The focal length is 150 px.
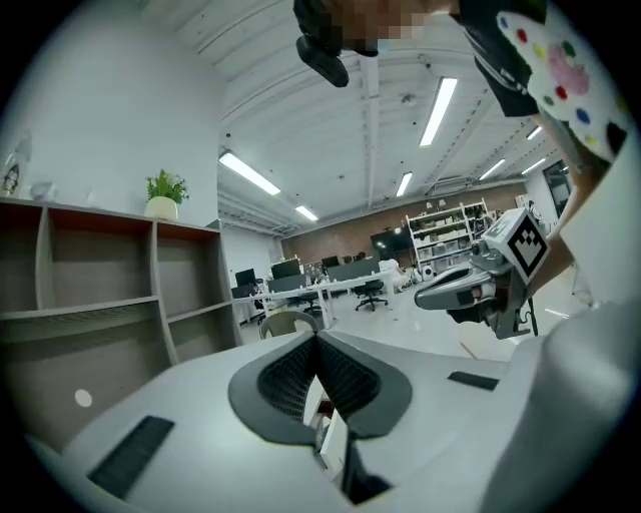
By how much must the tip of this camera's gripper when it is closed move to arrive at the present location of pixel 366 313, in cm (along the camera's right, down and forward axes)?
(92.2, 111.8, 283.9)

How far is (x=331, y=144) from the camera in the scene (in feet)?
7.013

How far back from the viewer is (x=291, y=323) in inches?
60.95

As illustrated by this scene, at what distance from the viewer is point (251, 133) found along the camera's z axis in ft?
5.098

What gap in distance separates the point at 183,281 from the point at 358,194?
4.601 m

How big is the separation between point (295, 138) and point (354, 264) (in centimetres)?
214.2

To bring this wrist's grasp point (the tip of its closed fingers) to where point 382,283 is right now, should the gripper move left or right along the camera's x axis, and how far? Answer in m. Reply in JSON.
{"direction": "right", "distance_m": 1.274}

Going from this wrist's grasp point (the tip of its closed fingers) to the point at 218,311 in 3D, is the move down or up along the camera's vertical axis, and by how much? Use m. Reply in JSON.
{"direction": "down", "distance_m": 0.174}

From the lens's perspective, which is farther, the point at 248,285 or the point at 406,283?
the point at 406,283

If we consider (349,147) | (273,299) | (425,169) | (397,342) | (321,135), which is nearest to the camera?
(397,342)

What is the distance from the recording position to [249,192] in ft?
9.645

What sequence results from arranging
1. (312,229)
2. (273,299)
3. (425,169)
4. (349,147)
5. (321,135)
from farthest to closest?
(312,229)
(425,169)
(273,299)
(349,147)
(321,135)

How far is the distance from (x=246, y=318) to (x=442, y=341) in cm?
423.1

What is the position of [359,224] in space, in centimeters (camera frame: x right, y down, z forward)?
(128.5, -109.7, 497.5)

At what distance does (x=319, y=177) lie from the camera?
307.9 cm

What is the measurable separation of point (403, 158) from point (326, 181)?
6.050ft

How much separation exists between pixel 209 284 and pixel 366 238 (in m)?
4.827

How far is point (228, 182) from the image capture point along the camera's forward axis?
2.379 meters

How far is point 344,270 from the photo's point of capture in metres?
2.435

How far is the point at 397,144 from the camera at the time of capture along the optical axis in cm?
227.7

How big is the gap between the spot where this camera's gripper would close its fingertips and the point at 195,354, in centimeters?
64.2

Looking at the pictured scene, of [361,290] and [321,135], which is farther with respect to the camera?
[361,290]

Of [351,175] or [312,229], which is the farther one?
[312,229]

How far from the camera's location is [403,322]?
84.82 inches

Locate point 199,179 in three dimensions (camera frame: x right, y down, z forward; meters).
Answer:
(-0.616, -0.392, 0.587)

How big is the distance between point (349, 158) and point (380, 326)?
3110 millimetres

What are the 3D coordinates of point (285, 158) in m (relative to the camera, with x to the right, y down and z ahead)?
(-0.603, -1.676, 2.255)
